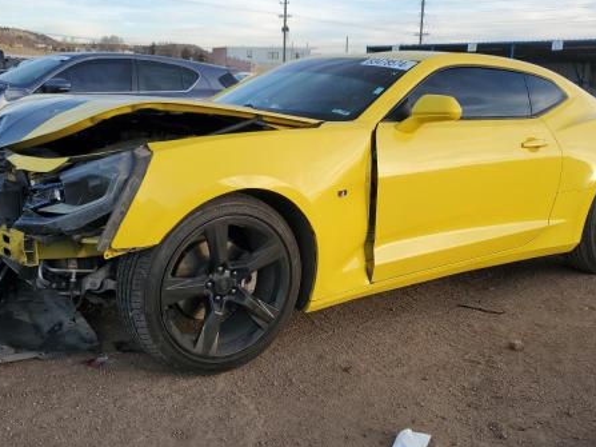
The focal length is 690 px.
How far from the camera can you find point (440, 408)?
9.86ft

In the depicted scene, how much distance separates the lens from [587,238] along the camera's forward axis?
189 inches

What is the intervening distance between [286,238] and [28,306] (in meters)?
1.45

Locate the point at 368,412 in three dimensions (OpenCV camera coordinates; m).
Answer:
(0.30, 0.82, 2.96)

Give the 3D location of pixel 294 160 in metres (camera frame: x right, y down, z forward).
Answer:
(-0.02, -0.30, 3.27)

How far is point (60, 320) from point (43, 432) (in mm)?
890

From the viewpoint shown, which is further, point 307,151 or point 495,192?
point 495,192

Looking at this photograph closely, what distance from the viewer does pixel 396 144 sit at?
359cm

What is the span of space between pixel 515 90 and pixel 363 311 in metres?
1.74

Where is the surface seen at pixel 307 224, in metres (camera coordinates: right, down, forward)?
(0.05, 0.01, 3.34)

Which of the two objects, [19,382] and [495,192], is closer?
[19,382]

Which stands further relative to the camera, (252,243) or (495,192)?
(495,192)

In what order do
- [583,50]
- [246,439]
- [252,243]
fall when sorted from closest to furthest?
1. [246,439]
2. [252,243]
3. [583,50]

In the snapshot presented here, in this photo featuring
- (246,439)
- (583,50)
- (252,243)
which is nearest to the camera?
(246,439)

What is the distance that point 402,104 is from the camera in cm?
374

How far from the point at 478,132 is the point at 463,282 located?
125 cm

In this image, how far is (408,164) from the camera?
3.60 metres

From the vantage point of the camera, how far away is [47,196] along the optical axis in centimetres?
299

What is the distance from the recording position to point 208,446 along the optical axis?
268 centimetres

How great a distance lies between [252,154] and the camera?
315 centimetres

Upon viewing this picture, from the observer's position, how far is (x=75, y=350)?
11.2 feet

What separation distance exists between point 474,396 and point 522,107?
6.88 ft

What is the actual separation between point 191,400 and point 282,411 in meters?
0.40
